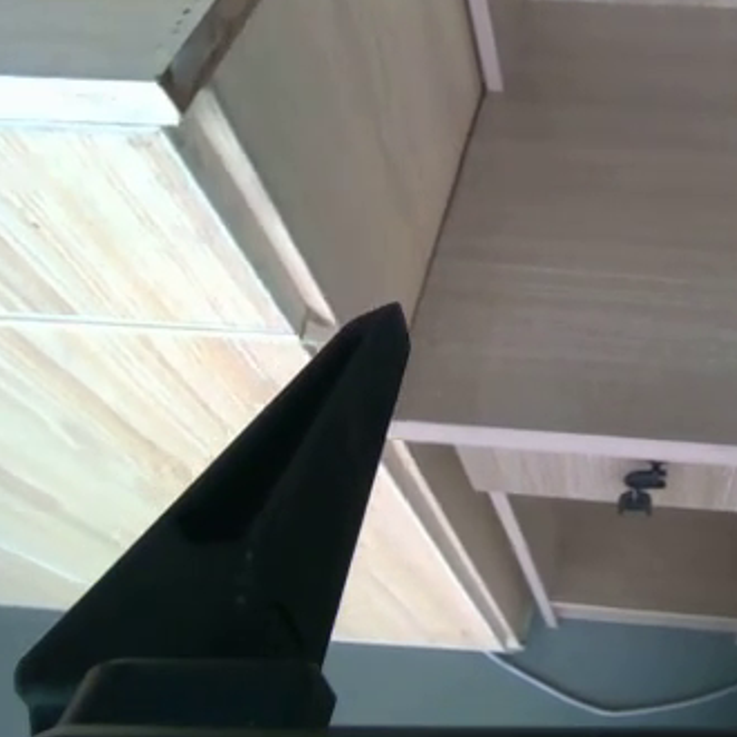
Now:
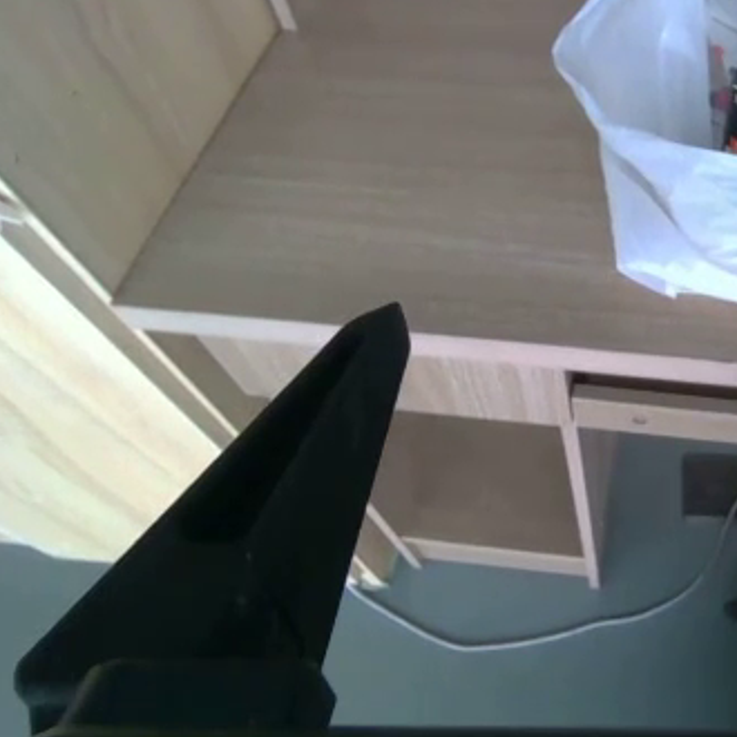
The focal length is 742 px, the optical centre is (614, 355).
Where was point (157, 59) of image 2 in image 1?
[417, 141]
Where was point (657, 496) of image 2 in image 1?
out of view
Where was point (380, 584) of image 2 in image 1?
[518, 646]
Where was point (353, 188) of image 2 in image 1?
[617, 274]
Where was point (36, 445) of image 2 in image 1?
hidden
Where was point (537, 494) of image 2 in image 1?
[683, 551]
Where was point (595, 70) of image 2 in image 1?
out of view
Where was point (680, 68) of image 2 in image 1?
out of view
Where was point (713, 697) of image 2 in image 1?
out of view
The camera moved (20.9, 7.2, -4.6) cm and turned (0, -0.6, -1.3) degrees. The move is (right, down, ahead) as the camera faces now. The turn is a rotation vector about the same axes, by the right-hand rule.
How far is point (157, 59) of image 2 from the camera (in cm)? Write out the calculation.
In image 1: (417, 141)
Lens distortion: small
Corrected for the turn = (417, 141) rotated by (0, 0.6, 1.3) degrees = (430, 137)
Disparity in x = 430 - 157 = 273 px
Pixels from centre = 430 - 614 = -184 px
Depth = (focal length · move right - pixels from centre · move ahead) / disparity = (742 · 20.9 - (-184) · (-4.6)) / 273 = (15507.8 - 846.4) / 273 = 14661.4 / 273 = 53.7 cm
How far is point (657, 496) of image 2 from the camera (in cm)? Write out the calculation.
In image 1: out of view, so can't triangulate
Depth ≈ 116.0 cm
